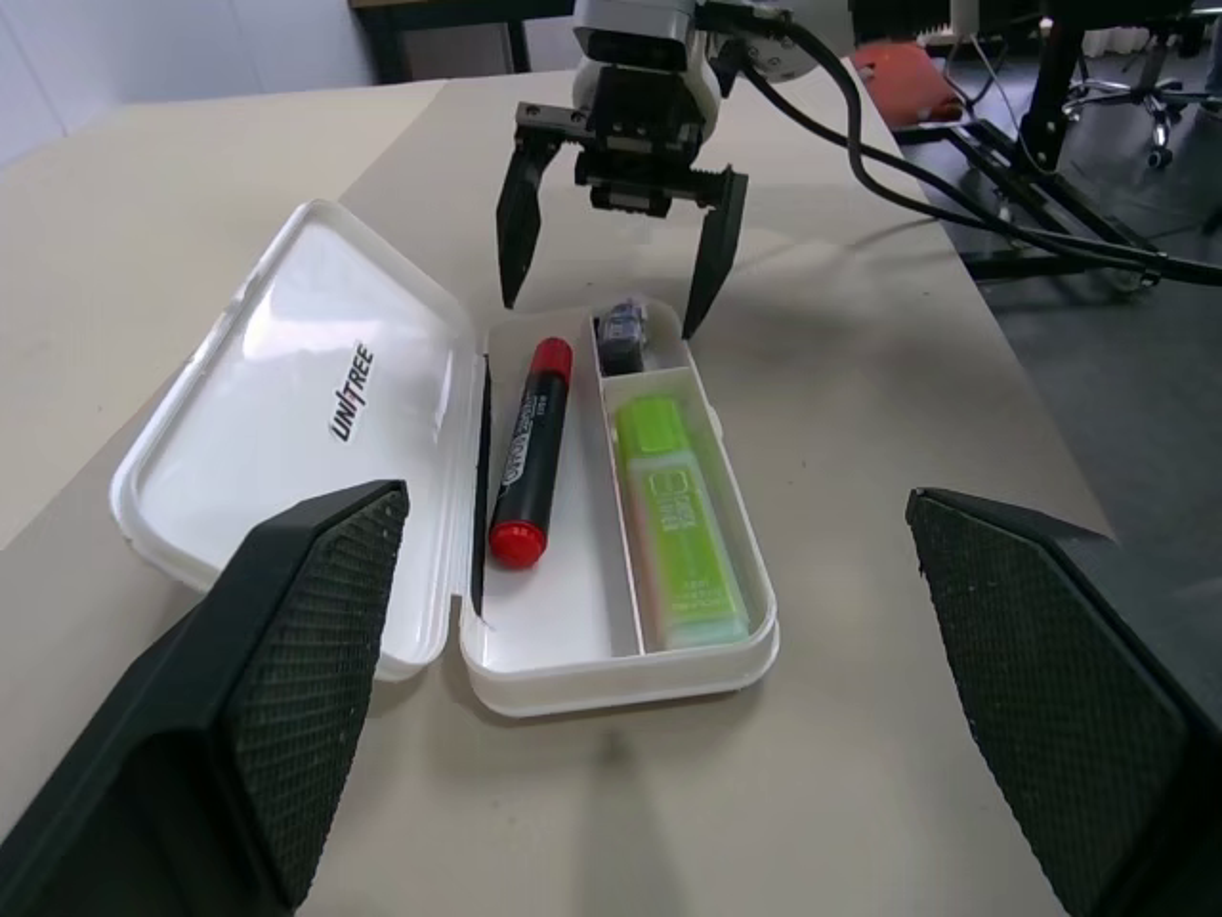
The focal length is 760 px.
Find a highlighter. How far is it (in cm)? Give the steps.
Location: (690, 593)
Opposite edges: (631, 538), (713, 511)
Size in pixels = sqrt((713 - 631)**2 + (538 - 511)**2) = 86 px
Real size ~ 2.6 cm
Distance from the camera = focal length * real size / size in pixels = 760 * 2.6 / 86 = 23.0 cm
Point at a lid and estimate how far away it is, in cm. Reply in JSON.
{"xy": [337, 377], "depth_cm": 24.0}
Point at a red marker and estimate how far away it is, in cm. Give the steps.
Location: (527, 482)
Opposite edges: (509, 449), (558, 456)
Size in pixels = sqrt((558 - 509)**2 + (456 - 449)**2) = 49 px
Real size ~ 1.7 cm
Distance from the camera = focal length * real size / size in pixels = 760 * 1.7 / 49 = 26.4 cm
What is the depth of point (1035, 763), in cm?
7.3
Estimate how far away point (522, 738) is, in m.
0.200
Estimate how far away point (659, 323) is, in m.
0.329
